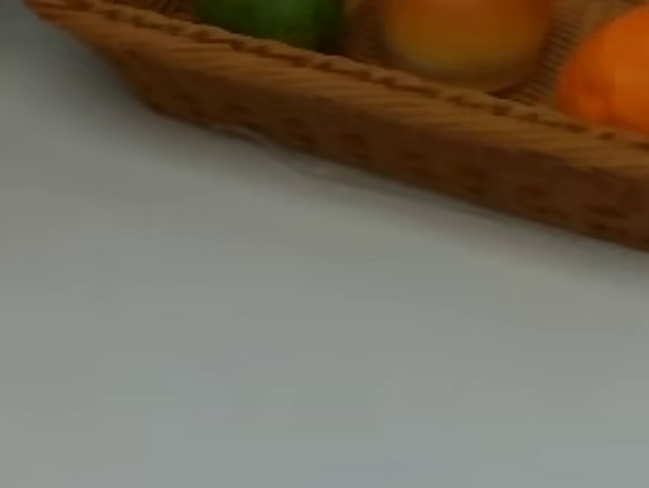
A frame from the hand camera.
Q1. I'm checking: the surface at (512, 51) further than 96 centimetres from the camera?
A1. No.

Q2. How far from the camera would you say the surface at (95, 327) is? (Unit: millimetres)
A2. I'd estimate 499 millimetres.

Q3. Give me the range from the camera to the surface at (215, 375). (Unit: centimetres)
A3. Close to 48.5 centimetres.

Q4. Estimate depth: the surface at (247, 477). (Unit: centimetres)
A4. Maybe 45.7 centimetres.

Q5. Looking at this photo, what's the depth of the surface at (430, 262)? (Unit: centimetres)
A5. 52.5 centimetres or so.

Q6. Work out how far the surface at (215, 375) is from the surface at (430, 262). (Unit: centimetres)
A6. Straight line: 9.2 centimetres.

